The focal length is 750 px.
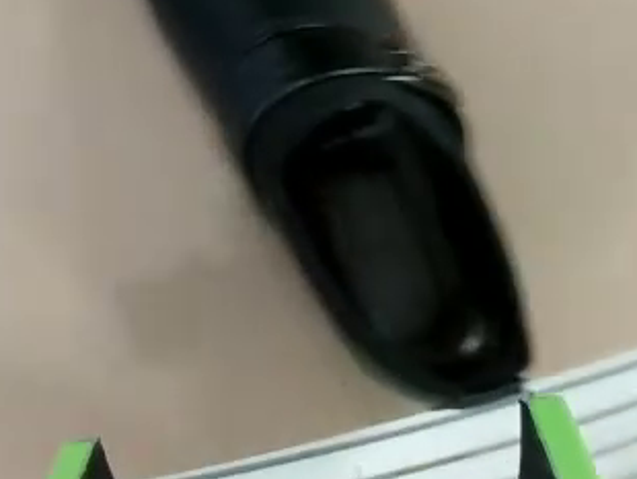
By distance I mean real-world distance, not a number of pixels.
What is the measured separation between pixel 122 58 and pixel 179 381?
0.143 m

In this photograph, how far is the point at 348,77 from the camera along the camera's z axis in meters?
0.217

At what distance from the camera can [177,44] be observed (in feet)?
0.855

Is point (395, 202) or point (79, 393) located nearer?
point (395, 202)

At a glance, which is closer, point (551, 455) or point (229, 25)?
point (551, 455)

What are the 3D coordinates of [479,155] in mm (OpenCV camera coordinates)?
(71, -37, 322)

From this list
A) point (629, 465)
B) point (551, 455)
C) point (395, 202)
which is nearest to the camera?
point (551, 455)

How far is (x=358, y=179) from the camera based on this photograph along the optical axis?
0.232 meters

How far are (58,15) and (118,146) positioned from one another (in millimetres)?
63

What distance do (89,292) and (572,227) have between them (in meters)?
0.220

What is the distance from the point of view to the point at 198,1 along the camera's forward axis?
0.248m

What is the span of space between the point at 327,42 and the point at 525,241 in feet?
0.495

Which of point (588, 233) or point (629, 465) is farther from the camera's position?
point (629, 465)

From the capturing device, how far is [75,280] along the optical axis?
0.312 meters

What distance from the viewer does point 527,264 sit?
33.3cm

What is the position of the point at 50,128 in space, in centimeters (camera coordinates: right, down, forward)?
(-11.4, -4.7, 30.0)

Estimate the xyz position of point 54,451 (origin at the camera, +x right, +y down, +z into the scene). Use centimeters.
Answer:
(-12.3, 10.0, 32.4)

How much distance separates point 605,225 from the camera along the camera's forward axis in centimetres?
33.4

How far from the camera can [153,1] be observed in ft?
0.870

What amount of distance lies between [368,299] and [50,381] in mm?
165

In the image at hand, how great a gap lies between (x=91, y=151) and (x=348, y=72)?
13.7 cm

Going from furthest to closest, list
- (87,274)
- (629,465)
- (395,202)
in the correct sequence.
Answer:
(629,465) → (87,274) → (395,202)

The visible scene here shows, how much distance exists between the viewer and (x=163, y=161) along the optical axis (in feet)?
1.011
